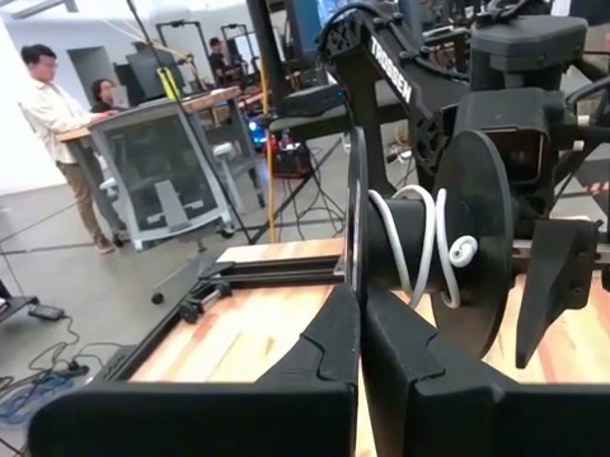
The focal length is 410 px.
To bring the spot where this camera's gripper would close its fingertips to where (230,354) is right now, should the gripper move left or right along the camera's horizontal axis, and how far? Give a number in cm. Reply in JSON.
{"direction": "left", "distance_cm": 12.8}

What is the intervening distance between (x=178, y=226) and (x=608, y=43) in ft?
6.254

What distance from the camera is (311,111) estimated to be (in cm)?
103.4

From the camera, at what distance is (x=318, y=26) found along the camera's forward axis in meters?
0.941

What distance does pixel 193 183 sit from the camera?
212.5cm

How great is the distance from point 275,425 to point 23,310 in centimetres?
332.8

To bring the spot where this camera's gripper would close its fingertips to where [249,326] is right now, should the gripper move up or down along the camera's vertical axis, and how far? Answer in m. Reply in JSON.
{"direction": "down", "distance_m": 0.145}

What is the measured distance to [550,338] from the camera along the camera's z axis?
0.498 metres

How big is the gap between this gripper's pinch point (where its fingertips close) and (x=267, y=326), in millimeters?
593

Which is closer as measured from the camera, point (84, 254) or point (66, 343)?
point (66, 343)

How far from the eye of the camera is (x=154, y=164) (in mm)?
2118

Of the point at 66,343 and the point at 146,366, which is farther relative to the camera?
the point at 66,343

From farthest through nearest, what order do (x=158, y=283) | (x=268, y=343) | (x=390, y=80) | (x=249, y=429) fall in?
(x=158, y=283), (x=268, y=343), (x=390, y=80), (x=249, y=429)

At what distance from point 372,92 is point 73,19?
18.054 ft

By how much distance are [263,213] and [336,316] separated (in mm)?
3079

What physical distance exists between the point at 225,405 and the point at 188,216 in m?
2.174

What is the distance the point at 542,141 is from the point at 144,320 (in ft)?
7.769

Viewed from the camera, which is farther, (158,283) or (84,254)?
(84,254)

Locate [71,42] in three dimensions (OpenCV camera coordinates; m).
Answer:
(-2.692, -2.151, 4.835)

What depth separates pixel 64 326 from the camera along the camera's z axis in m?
2.449

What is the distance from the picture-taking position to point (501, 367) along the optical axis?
0.479 m

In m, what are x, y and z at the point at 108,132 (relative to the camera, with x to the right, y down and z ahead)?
(-0.971, -0.475, 2.069)

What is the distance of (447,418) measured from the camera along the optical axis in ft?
0.158

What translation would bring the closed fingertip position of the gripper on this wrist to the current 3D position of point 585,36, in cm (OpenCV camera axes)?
(16.0, -14.0, 13.9)

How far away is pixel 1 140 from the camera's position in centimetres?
492.4

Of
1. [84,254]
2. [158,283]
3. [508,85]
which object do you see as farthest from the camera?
[84,254]

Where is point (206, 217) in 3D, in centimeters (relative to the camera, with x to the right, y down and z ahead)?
(-50.1, -5.5, 212.2)
